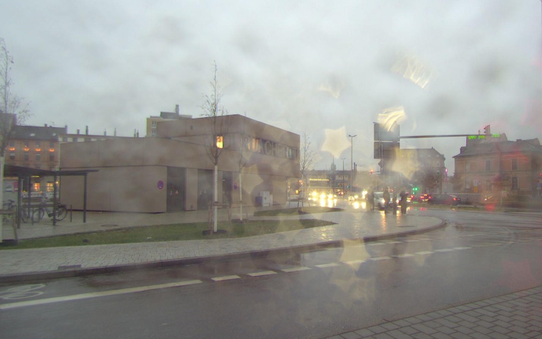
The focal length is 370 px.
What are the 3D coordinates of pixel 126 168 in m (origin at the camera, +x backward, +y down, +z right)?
(-24.52, -0.05, -9.22)

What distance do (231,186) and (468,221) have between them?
142 feet

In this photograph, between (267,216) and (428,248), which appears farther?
(267,216)

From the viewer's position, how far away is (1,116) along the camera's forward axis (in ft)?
37.7

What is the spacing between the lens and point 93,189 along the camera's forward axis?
84.7 ft

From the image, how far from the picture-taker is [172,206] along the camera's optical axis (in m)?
25.3

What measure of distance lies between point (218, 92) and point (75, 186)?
17686mm

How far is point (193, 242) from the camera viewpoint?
391 inches

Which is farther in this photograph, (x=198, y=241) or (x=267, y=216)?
(x=267, y=216)

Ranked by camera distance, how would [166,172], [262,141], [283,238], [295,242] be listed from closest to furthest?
[295,242]
[283,238]
[166,172]
[262,141]

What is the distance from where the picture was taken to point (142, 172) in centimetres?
2374

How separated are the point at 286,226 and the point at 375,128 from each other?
13.9m

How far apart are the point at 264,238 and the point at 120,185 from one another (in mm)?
17225

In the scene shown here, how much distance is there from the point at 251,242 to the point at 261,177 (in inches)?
997

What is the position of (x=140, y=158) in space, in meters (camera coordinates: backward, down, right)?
(-23.81, -0.64, -8.09)

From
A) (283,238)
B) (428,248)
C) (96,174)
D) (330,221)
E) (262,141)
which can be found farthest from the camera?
(262,141)

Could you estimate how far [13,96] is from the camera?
12081mm

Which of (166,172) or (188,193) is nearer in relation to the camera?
(166,172)

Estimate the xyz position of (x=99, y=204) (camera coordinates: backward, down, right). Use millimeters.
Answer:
(-25490, 2211, -11319)

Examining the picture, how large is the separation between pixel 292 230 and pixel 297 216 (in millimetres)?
7978

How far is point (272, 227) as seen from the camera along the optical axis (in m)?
14.5

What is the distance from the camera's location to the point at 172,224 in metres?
17.7

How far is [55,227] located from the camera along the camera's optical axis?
15.9m
